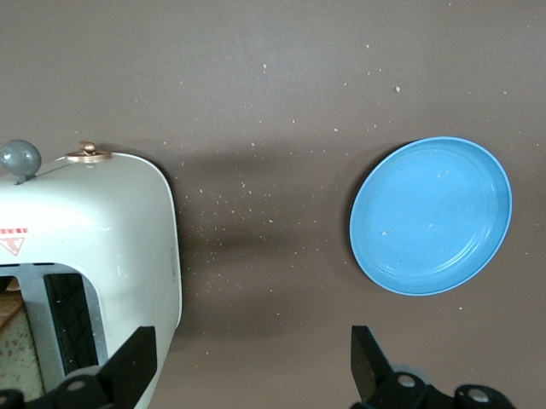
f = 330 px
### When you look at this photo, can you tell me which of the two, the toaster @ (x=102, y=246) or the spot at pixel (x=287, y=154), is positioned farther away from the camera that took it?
the spot at pixel (x=287, y=154)

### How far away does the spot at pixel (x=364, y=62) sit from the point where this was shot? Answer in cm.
around 35.1 centimeters

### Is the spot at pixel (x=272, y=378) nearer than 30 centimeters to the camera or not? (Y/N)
N

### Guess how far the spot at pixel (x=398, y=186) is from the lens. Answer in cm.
around 38.8 centimeters

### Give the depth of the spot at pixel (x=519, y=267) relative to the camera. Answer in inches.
around 17.5 inches

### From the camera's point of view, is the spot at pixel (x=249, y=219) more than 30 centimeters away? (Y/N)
Y

